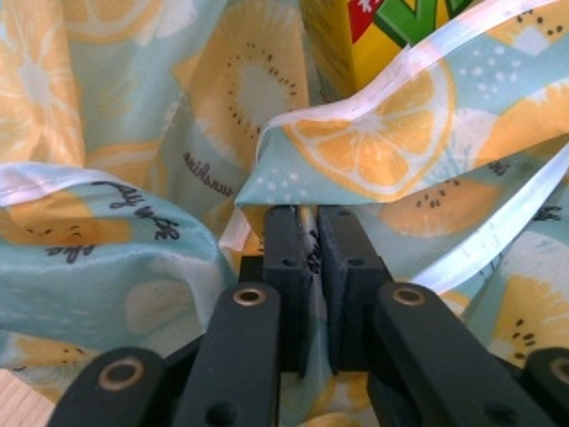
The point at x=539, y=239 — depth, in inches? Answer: 4.2
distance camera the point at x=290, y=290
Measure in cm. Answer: 7.7
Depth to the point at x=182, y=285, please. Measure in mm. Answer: 90
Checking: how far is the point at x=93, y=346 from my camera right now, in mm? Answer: 90
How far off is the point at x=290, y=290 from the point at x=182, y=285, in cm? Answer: 2.8
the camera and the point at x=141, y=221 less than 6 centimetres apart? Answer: no
